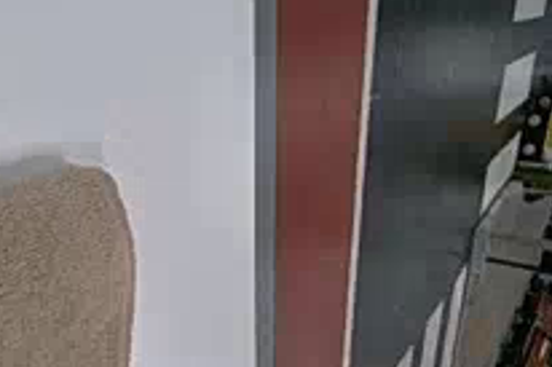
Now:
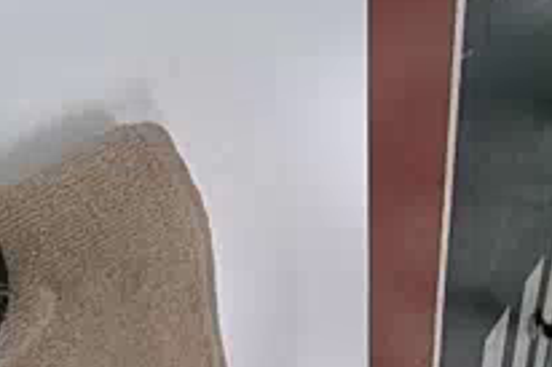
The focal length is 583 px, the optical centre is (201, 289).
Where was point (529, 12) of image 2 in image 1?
[430, 66]
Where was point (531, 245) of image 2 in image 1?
[432, 288]
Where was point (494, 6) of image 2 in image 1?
[399, 55]
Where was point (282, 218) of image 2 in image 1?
[147, 83]
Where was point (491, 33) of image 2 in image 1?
[397, 80]
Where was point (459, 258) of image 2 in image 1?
[366, 292]
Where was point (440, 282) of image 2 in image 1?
[348, 314]
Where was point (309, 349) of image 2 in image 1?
[183, 267]
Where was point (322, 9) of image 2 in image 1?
out of view
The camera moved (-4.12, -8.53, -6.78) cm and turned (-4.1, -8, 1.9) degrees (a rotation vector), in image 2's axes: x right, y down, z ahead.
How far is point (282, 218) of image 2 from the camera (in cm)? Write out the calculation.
Same point in image 1: (147, 83)
Lens distortion: small
Corrected for the turn = (147, 83) rotated by (4.1, 8, -1.9) degrees = (221, 36)
Parallax in y = 36 - 218 = -182 px
Pixels from centre = 36 - 289 = -253 px
Depth = (focal length × move down - pixels from centre × move ahead) / parallax = (583 × (-8.53) - (-253) × (-6.78)) / (-182) = (-4972.99 - 1715.34) / (-182) = -6688.33 / (-182) = 36.7 cm
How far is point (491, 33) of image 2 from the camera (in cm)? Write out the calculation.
Same point in image 1: (397, 80)
Lens distortion: small
Corrected for the turn = (397, 80) rotated by (4.1, 8, -1.9) degrees = (492, 9)
Parallax in y = 9 - 33 = -24 px
Pixels from centre = 9 - 289 = -280 px
Depth = (focal length × move down - pixels from centre × move ahead) / parallax = (583 × (-8.53) - (-280) × (-6.78)) / (-24) = (-4972.99 - 1898.4) / (-24) = -6871.39 / (-24) = 286.3 cm
